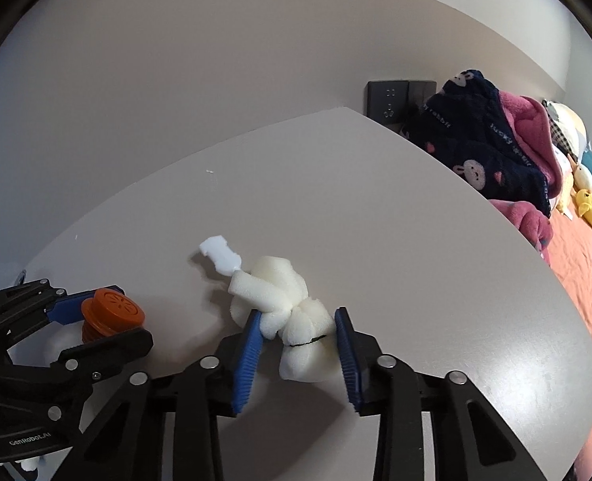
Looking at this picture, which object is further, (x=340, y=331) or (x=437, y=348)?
(x=437, y=348)

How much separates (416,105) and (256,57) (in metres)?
0.285

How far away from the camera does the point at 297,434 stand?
111 mm

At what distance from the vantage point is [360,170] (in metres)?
0.256

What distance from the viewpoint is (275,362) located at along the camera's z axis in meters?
0.142

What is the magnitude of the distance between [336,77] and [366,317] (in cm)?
28.9

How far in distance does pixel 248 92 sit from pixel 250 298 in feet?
0.762

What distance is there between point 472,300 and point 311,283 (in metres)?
0.127

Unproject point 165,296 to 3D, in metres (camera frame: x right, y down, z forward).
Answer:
(-0.114, 0.047, 0.186)

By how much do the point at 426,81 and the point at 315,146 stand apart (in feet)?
0.845

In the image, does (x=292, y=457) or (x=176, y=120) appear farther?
(x=176, y=120)

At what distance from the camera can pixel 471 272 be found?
0.524 ft

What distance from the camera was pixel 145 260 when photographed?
0.217 meters

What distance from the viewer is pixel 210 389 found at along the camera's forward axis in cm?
6.6

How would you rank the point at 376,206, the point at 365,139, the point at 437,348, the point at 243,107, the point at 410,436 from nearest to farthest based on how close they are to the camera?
the point at 410,436, the point at 437,348, the point at 376,206, the point at 243,107, the point at 365,139

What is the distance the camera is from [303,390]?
128 mm

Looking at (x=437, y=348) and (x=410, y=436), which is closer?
(x=410, y=436)

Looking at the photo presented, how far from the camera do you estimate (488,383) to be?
4.08 inches

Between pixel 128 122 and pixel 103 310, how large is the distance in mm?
196

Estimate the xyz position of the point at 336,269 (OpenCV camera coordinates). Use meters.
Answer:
(0.031, 0.021, 0.182)

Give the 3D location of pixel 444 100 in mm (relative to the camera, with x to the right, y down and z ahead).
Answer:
(250, -244, 309)

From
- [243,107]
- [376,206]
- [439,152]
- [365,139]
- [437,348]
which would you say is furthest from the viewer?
[439,152]

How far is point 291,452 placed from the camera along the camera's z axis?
10.3 centimetres
